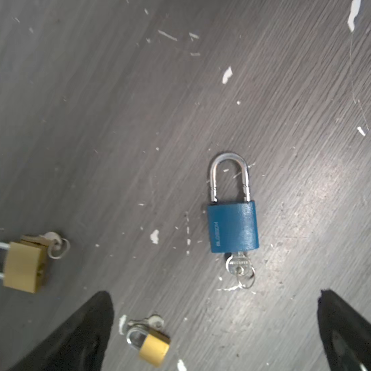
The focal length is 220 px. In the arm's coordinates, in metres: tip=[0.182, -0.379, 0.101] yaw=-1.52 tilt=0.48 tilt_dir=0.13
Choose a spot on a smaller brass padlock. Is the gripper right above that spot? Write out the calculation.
Smaller brass padlock: at (153, 343)
Spot straight below the gripper: (214, 250)
Gap right in the picture ≈ -0.050 m
Gap up in the picture ≈ -0.073 m
Picture right, in the arm's axes = (cos(yaw), sin(yaw)) = (cos(-1.52), sin(-1.52)) = (0.051, -0.999)
Picture up, in the arm's axes = (-sin(yaw), cos(yaw)) = (0.999, 0.051)
Move = gap right × picture right + gap up × picture up = -0.050 × (0.051, -0.999) + (-0.073) × (0.999, 0.051) = (-0.075, 0.046) m
Goal = tip + move = (0.182, -0.379) + (-0.075, 0.046) = (0.107, -0.333) m
Length of the move = √((-0.075)² + 0.046²) = 0.088 m
Lined up (within 0.02 m)? 0.088 ≥ 0.02, so no
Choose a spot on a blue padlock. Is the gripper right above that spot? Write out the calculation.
Blue padlock: at (233, 226)
Spot straight below the gripper: (214, 250)
Gap right in the picture ≈ 0.015 m
Gap up in the picture ≈ 0.018 m
Picture right, in the arm's axes = (cos(yaw), sin(yaw)) = (cos(-1.52), sin(-1.52)) = (0.051, -0.999)
Picture up, in the arm's axes = (-sin(yaw), cos(yaw)) = (0.999, 0.051)
Move = gap right × picture right + gap up × picture up = 0.015 × (0.051, -0.999) + 0.018 × (0.999, 0.051) = (0.019, -0.014) m
Goal = tip + move = (0.182, -0.379) + (0.019, -0.014) = (0.201, -0.393) m
Length of the move = √(0.019² + (-0.014)²) = 0.024 m
Lined up (within 0.02 m)? 0.024 ≥ 0.02, so no
